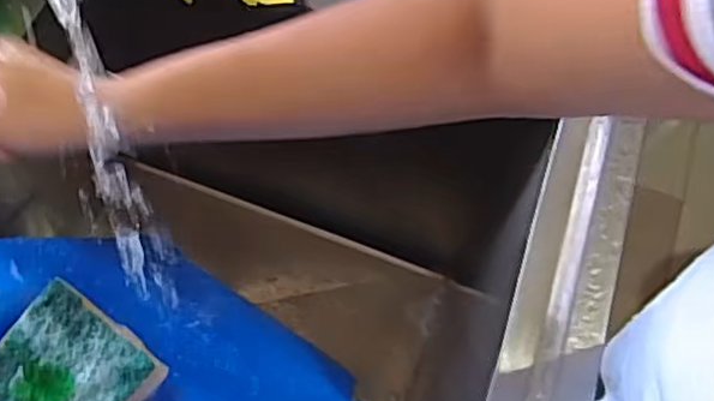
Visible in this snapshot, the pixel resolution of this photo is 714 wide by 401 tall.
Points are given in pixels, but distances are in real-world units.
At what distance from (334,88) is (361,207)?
1.498ft

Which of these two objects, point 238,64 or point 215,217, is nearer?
point 238,64

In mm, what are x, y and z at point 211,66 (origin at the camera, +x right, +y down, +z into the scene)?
(-81, -74, 407)

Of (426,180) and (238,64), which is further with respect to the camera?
(426,180)

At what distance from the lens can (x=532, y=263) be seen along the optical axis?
549 mm

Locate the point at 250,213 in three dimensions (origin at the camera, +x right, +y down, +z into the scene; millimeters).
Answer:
(-134, 16, 908)

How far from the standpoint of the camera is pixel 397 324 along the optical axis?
34.53 inches

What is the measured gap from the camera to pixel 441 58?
0.418 m

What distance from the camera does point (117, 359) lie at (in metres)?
0.366

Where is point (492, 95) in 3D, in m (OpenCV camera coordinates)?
(0.071, -0.058, 0.433)

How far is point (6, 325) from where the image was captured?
37.0cm

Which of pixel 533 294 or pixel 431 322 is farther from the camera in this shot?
pixel 431 322

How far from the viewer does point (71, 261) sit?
450 mm

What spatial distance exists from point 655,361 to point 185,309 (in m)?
0.299

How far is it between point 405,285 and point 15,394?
585 mm

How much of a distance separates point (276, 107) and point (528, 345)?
0.235 metres

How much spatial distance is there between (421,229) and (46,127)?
54.4 centimetres

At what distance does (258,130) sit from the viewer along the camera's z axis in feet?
1.422

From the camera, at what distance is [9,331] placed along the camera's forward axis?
0.368 meters

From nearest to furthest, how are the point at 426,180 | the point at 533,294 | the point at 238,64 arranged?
1. the point at 238,64
2. the point at 533,294
3. the point at 426,180

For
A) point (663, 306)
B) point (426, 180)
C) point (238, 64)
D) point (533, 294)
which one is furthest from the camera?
point (426, 180)

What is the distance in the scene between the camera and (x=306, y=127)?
438 mm

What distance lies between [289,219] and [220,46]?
50.7cm
